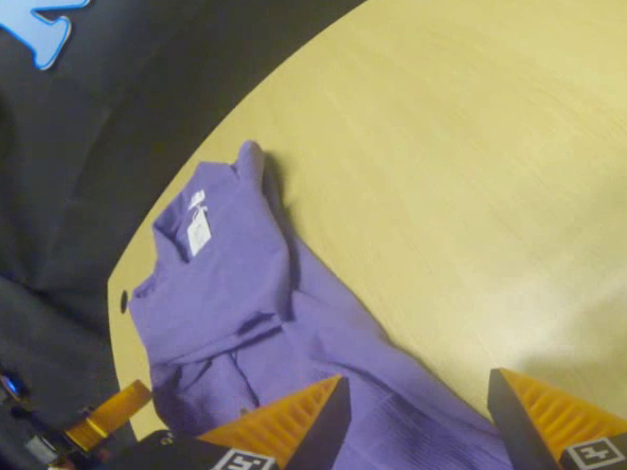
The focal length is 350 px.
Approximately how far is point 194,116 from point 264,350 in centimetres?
50.5

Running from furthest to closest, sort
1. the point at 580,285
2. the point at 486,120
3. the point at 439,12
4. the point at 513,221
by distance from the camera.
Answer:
1. the point at 439,12
2. the point at 486,120
3. the point at 513,221
4. the point at 580,285

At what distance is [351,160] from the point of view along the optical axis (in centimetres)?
31.9

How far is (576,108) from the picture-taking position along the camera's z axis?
17.6cm

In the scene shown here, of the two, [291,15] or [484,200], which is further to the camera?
[291,15]

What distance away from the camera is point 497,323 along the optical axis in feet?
0.58

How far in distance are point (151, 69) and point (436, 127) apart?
503mm

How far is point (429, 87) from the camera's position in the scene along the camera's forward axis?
11.21 inches

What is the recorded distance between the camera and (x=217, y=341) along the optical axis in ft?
1.13

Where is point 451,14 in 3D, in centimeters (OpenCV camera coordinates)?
(14.6, -30.9, 30.8)

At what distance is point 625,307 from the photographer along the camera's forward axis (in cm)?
12.2

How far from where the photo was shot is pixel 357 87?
361 mm

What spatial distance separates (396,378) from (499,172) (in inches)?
6.89

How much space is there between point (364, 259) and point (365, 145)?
0.13 meters

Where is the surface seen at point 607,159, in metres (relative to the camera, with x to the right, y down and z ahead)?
(0.183, -0.056, 0.152)

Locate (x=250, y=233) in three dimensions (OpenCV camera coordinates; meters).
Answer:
(-0.063, -0.001, 0.333)

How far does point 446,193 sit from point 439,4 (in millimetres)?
333

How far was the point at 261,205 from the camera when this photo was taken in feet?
1.11

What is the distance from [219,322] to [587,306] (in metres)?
0.34

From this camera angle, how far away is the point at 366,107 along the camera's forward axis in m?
0.33

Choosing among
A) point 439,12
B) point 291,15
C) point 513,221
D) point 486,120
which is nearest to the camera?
point 513,221

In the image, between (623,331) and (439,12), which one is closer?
(623,331)
